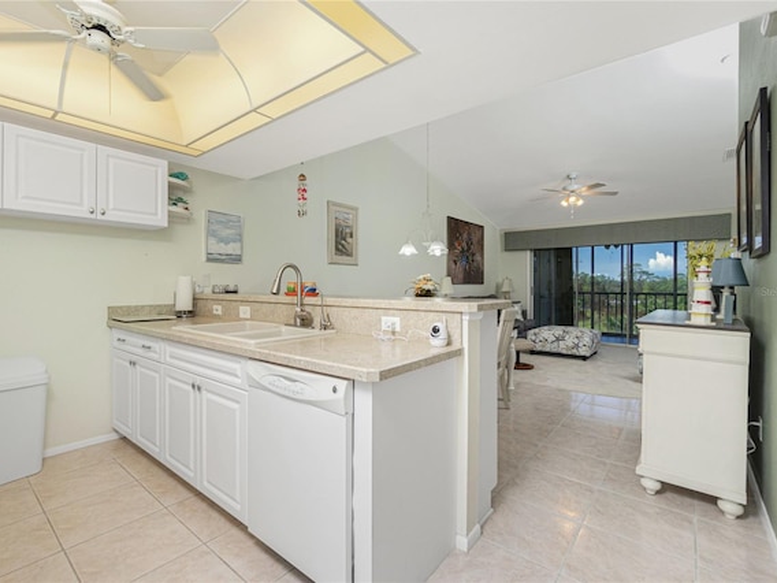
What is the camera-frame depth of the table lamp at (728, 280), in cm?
219.5
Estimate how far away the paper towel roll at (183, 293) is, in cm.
317.4
